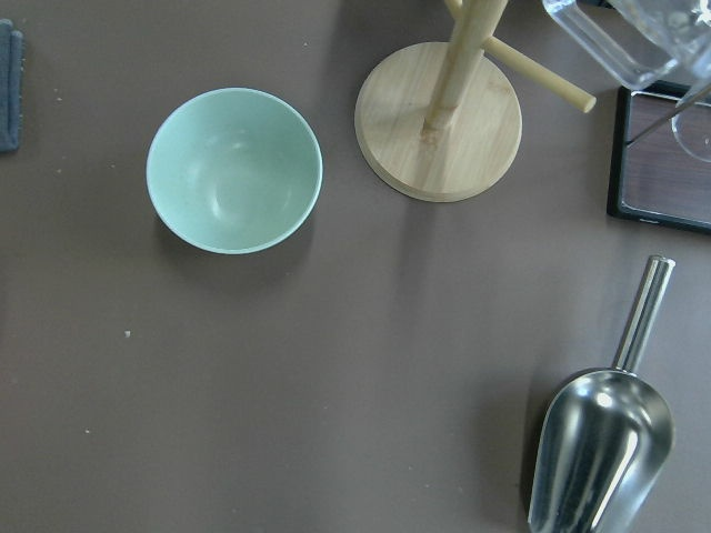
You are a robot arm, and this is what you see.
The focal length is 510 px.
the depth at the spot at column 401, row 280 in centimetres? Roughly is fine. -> 44 cm.
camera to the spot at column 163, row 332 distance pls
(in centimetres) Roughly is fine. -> 43 cm.
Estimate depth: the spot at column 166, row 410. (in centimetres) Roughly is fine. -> 42 cm.
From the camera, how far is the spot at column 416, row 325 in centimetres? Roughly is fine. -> 43 cm.
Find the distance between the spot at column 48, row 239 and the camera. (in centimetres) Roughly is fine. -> 44 cm.
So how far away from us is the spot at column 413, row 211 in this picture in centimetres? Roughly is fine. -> 45 cm.
